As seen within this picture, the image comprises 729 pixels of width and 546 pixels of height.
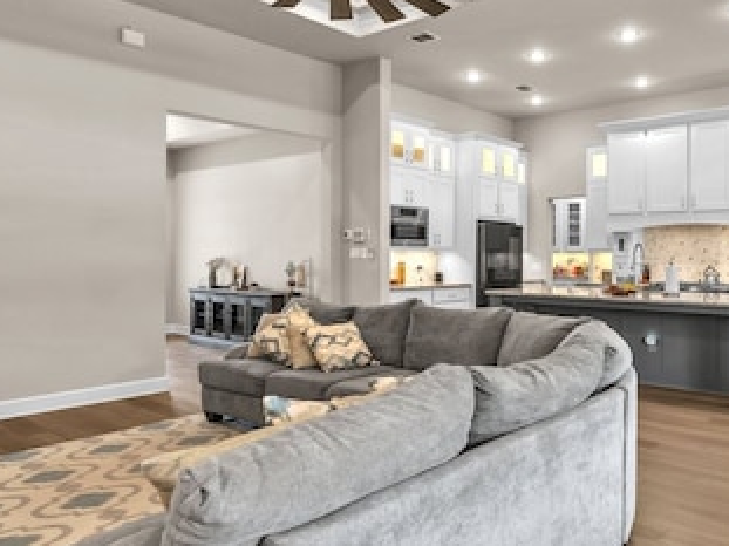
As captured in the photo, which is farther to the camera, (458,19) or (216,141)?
(216,141)

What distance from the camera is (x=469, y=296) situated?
28.6 feet

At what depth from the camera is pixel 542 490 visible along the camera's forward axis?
186 cm

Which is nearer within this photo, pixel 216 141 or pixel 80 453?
pixel 80 453

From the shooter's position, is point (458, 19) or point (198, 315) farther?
point (198, 315)

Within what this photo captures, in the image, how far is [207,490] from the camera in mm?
1226

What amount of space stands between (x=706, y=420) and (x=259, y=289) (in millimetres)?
6017

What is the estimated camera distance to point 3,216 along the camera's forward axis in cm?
551

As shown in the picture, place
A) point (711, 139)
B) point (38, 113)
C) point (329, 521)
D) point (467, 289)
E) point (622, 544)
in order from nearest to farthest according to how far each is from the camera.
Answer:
point (329, 521), point (622, 544), point (38, 113), point (711, 139), point (467, 289)

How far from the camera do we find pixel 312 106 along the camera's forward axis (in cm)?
729

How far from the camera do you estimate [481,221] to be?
8719 mm

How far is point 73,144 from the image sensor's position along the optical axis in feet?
19.0

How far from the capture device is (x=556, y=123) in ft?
30.5

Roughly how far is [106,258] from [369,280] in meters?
2.57

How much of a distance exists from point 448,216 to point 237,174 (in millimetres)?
3171

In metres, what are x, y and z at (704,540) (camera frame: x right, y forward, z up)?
(1.50, 2.51, -1.18)

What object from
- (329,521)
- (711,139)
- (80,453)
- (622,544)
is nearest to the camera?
(329,521)

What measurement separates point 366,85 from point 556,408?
19.2 ft

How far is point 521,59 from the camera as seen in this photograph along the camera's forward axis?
6877mm

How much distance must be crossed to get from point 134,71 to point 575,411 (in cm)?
534

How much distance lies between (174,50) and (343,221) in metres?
2.39

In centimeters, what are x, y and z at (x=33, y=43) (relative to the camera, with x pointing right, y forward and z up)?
(-249, 559, 180)

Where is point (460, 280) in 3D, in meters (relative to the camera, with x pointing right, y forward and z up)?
(1.41, 8.75, -0.10)
